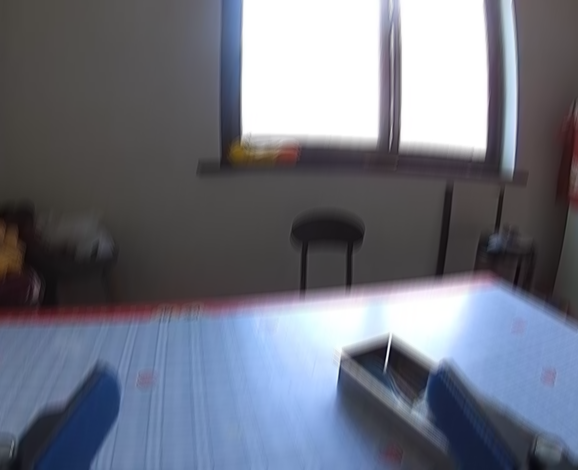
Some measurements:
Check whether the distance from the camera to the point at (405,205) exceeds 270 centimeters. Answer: No
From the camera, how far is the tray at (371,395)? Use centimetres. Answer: 40.0 centimeters
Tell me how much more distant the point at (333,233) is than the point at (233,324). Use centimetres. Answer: 68.6 centimeters
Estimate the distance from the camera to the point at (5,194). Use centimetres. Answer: 111.4 centimeters
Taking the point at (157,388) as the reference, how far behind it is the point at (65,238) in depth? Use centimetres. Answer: 57.6 centimeters
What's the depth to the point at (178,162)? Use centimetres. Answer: 128.9 centimeters
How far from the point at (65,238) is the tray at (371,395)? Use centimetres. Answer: 98.7 centimeters
